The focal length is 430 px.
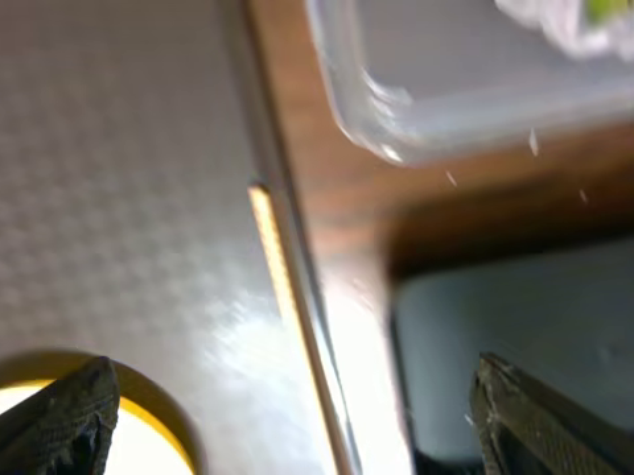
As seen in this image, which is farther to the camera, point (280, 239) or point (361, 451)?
point (361, 451)

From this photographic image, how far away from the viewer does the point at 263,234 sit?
0.247 m

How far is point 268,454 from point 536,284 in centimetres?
20.5

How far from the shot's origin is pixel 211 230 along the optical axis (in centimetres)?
24.6

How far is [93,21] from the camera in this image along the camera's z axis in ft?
0.695

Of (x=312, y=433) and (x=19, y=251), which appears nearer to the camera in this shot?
(x=19, y=251)

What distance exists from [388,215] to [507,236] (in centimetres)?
6.9

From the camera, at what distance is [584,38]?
0.196m

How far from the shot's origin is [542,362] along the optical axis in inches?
10.82

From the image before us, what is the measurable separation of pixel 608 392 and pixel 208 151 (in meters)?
0.288

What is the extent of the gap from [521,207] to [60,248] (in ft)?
0.884

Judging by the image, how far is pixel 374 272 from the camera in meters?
0.257

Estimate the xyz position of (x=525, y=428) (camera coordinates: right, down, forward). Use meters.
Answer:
(0.034, 0.032, 0.073)

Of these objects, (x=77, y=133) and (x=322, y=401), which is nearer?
(x=77, y=133)

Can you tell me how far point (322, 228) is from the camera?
0.816 feet

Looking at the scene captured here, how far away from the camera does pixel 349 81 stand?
0.223 m

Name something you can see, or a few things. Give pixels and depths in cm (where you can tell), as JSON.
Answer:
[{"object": "pale yellow plate", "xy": [152, 436], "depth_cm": 28.1}, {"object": "clear tub", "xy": [462, 91]}, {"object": "black tray", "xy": [554, 345], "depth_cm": 27.1}]

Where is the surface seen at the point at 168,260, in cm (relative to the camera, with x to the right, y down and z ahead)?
(-8.9, 1.4, 25.1)
